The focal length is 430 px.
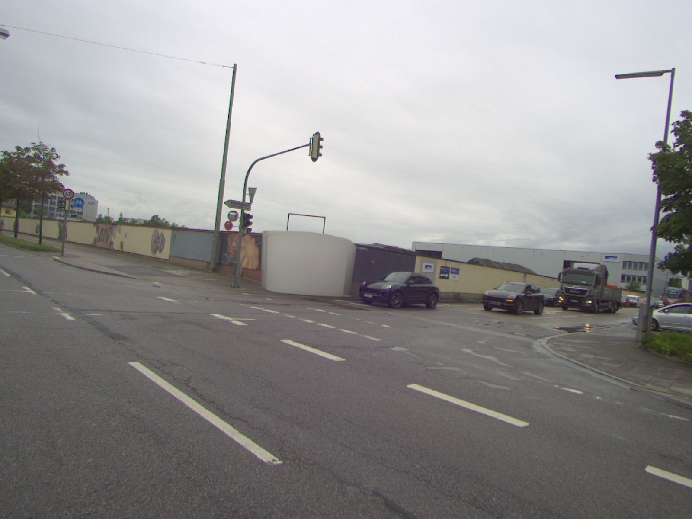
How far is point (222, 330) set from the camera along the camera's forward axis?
836cm

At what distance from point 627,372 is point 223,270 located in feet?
64.5

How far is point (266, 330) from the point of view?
9.03 m

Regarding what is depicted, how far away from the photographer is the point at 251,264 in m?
22.1

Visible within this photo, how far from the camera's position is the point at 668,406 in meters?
6.85

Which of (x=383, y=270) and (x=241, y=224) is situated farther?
(x=383, y=270)

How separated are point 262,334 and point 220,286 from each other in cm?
1071

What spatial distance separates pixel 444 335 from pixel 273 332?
5.40 metres

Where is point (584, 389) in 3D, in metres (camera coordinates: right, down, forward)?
(4.12, 2.16, 7.36)

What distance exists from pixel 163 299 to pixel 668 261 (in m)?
14.7

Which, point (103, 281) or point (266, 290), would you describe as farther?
point (266, 290)

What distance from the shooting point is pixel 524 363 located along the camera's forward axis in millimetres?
8940

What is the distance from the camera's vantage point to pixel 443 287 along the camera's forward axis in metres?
27.9

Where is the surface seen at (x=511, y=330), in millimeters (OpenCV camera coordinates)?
(6068, 2491, 15592)

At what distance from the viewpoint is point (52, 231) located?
163 feet

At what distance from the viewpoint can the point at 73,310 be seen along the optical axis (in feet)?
27.4

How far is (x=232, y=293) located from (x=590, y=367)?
40.4ft

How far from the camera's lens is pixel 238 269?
737 inches

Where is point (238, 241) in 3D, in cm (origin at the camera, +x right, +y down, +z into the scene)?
(-586, -90, 2314)

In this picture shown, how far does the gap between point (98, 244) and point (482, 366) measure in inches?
1559

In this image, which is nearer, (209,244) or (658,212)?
(658,212)

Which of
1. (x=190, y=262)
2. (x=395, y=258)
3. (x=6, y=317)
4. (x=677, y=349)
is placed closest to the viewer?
(x=6, y=317)

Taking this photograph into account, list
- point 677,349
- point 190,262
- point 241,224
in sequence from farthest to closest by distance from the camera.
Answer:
point 190,262, point 241,224, point 677,349
